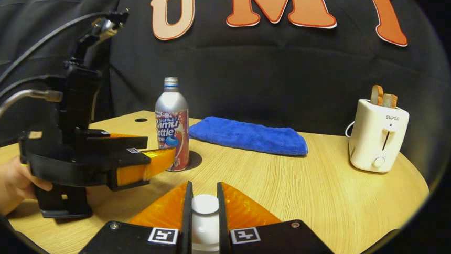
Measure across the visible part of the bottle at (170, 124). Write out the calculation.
Actual size ≈ 5.9 cm
Edge pixels: (156, 125), (188, 123)
Apparent size = √((188 − 156)² + (125 − 123)²) = 32 px
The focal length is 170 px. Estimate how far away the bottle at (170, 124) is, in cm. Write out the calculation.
Distance from the camera = focal length × actual size / apparent size = 170 × 5.9 / 32 = 31.3 cm
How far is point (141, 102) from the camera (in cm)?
86.3
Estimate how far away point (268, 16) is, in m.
0.423
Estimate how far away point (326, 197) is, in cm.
19.4
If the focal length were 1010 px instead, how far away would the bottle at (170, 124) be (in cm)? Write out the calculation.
Distance from the camera = focal length × actual size / apparent size = 1010 × 5.9 / 32 = 186.2 cm
